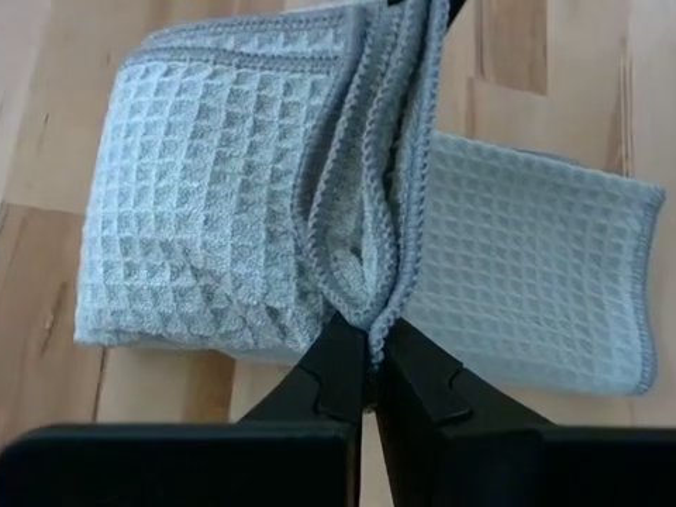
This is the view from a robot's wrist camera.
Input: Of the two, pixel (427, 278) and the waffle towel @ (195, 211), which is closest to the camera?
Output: the waffle towel @ (195, 211)
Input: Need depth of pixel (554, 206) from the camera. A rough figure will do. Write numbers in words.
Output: two hundred millimetres
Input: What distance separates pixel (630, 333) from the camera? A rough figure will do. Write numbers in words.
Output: two hundred two millimetres
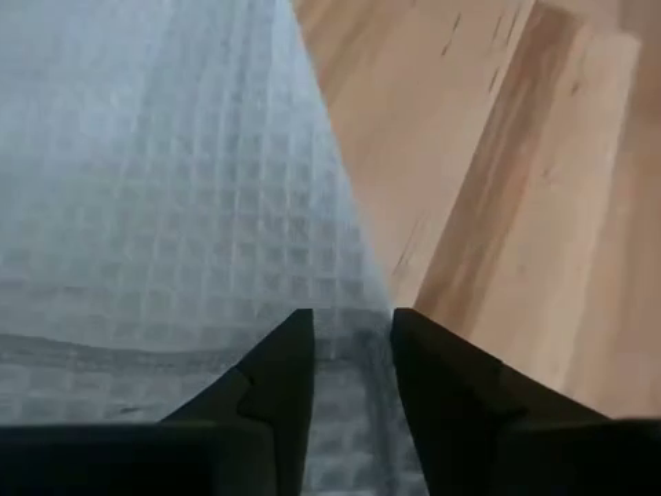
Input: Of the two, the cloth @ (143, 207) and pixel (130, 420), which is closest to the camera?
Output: pixel (130, 420)
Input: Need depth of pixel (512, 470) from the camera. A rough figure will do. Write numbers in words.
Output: fifty-five millimetres
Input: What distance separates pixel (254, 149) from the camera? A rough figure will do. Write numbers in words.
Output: one hundred twenty-eight millimetres
